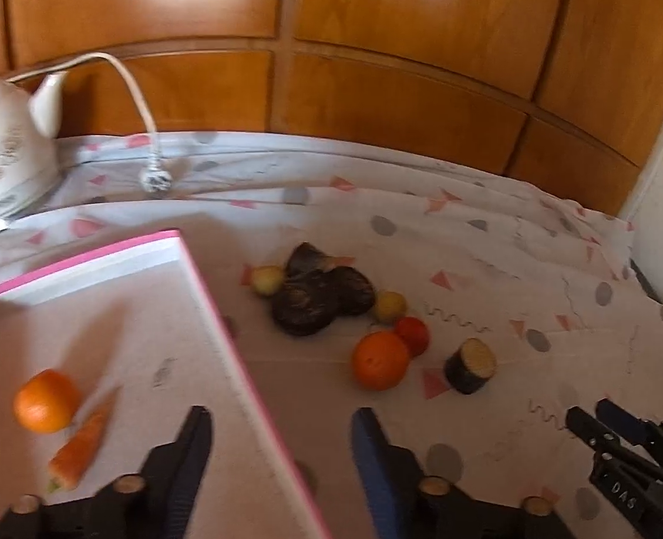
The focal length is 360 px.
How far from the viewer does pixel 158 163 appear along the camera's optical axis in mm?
346

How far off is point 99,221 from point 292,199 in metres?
0.196

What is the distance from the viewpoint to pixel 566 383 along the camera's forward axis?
11.25 inches

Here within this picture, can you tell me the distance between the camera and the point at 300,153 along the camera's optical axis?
451 mm

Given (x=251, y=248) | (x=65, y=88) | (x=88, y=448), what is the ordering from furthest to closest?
1. (x=65, y=88)
2. (x=251, y=248)
3. (x=88, y=448)

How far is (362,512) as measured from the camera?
17.3 centimetres

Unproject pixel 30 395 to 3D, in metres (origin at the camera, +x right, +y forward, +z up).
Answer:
(-0.166, 0.139, -0.065)

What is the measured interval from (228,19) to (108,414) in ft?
1.428

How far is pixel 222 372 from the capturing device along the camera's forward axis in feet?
0.717

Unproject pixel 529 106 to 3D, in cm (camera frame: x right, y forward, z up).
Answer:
(32.4, 47.5, 26.8)

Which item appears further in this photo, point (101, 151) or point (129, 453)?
point (101, 151)

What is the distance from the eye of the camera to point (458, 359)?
0.252 metres

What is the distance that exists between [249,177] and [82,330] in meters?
0.262

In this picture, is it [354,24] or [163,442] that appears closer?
[163,442]

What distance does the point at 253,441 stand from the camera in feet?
0.617

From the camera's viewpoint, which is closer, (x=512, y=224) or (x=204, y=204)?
(x=204, y=204)

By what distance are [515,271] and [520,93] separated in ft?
0.955

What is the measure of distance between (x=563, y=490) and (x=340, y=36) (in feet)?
1.710

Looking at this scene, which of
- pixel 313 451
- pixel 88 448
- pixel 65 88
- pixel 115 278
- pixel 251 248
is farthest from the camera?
pixel 65 88

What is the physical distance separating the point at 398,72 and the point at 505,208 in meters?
0.251

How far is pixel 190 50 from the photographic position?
37.2 centimetres

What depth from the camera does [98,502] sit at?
5.0cm

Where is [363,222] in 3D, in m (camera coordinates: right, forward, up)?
(0.034, 0.384, 0.050)
